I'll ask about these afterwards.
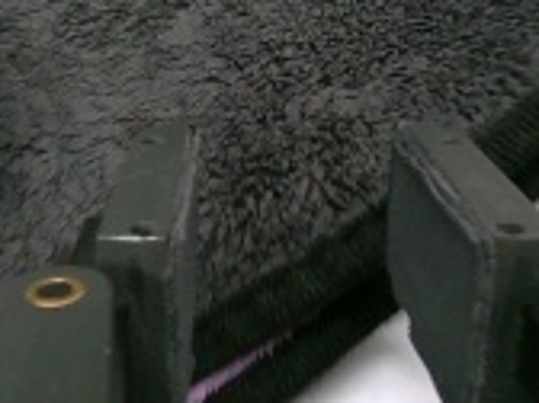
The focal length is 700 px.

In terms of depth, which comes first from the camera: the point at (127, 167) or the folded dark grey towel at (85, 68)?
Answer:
The point at (127, 167)
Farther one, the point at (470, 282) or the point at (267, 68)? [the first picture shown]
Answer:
The point at (267, 68)
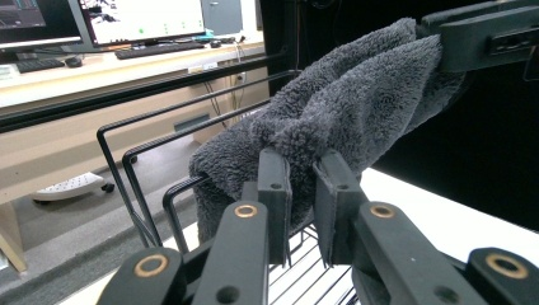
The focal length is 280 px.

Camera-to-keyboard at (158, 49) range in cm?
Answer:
About 146.2 cm
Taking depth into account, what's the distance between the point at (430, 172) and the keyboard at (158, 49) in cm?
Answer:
About 145.3 cm
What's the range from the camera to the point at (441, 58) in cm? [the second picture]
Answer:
About 12.7 cm
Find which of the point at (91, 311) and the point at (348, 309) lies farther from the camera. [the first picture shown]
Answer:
The point at (348, 309)
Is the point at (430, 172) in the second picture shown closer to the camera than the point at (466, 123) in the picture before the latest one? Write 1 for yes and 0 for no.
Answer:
0
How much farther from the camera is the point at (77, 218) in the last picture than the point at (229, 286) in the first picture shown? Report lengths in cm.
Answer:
135.7 cm
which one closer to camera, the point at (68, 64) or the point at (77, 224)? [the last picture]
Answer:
The point at (68, 64)
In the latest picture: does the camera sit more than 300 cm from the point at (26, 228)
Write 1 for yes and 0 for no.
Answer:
0
